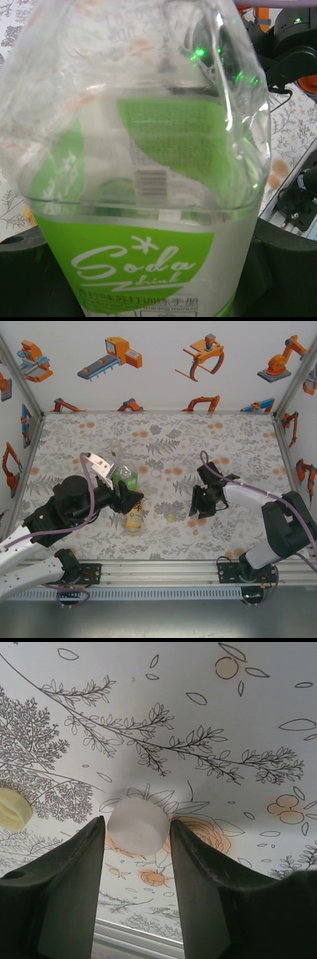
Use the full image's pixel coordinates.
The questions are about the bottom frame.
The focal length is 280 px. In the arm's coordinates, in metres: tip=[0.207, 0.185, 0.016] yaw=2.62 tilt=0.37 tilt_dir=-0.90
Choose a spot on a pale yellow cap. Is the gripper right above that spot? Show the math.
Pale yellow cap: pixel (6, 808)
Going straight down, the gripper lands at: (137, 824)
Gap right in the image ≈ -0.095 m
Gap up in the image ≈ -0.023 m (measured parallel to the ground, though from here the point appears above the landing spot)
Image right, in the arm's axes = (cos(yaw), sin(yaw)) = (cos(2.62), sin(2.62)) = (-0.867, 0.498)
Image up, in the arm's axes = (-sin(yaw), cos(yaw)) = (-0.498, -0.867)
Move = gap right × image right + gap up × image up = -0.095 × (-0.867, 0.498) + (-0.023) × (-0.498, -0.867) = (0.094, -0.027) m
Goal = tip + move = (0.207, 0.185) + (0.094, -0.027) = (0.301, 0.158) m
Distance to move = √(0.094² + (-0.027)²) = 0.098 m
Lined up (within 0.02 m)? 0.098 ≥ 0.02, so no
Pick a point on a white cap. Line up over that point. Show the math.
White cap: pixel (137, 825)
Going straight down, the gripper lands at: (137, 824)
Gap right in the image ≈ 0.003 m
Gap up in the image ≈ 0.007 m
Image right, in the arm's axes = (cos(yaw), sin(yaw)) = (cos(2.62), sin(2.62)) = (-0.867, 0.498)
Image up, in the arm's axes = (-sin(yaw), cos(yaw)) = (-0.498, -0.867)
Move = gap right × image right + gap up × image up = 0.003 × (-0.867, 0.498) + 0.007 × (-0.498, -0.867) = (-0.006, -0.005) m
Goal = tip + move = (0.207, 0.185) + (-0.006, -0.005) = (0.201, 0.180) m
Distance to move = √((-0.006)² + (-0.005)²) = 0.008 m
Lined up before the move (within 0.02 m)? 0.008 < 0.02, so yes
